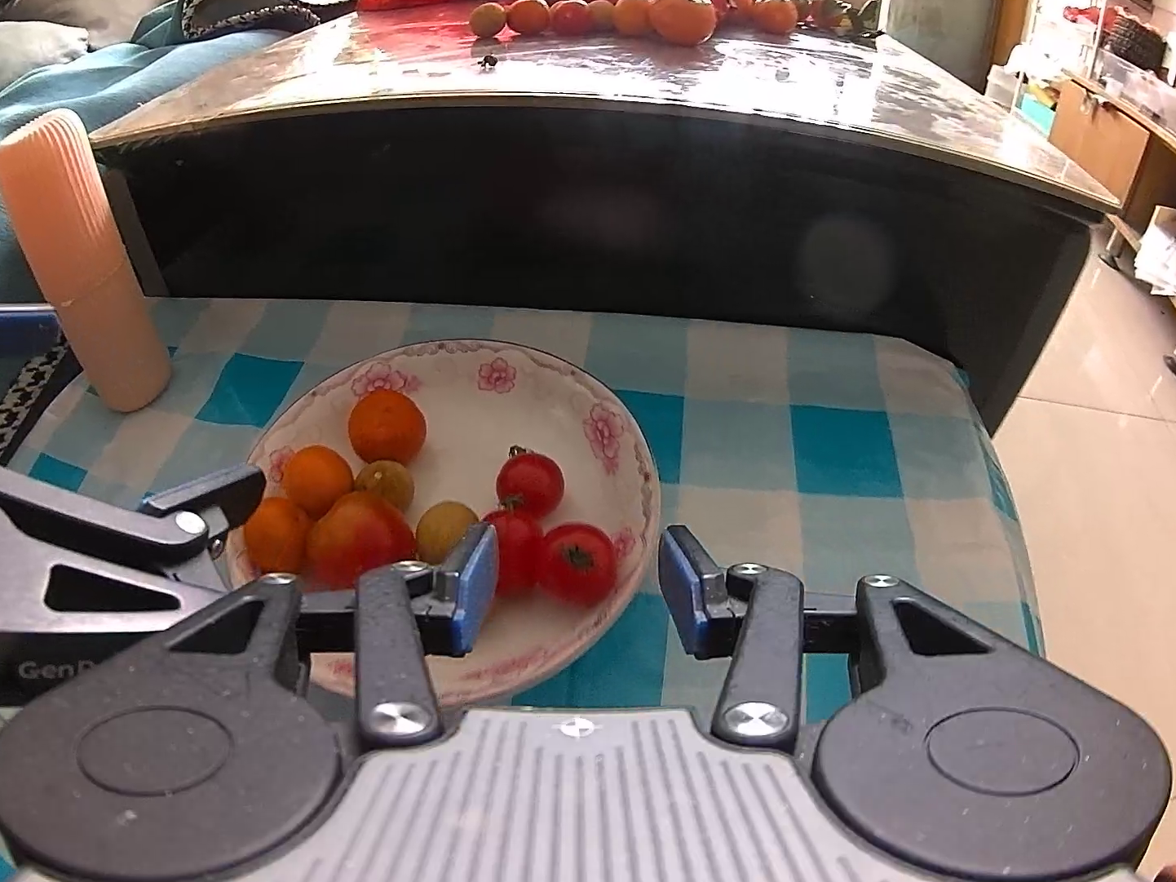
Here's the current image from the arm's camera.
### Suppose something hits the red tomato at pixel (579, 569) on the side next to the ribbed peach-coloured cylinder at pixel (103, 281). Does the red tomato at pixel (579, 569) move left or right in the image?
right

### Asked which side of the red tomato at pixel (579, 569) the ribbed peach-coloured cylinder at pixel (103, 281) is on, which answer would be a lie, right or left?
right

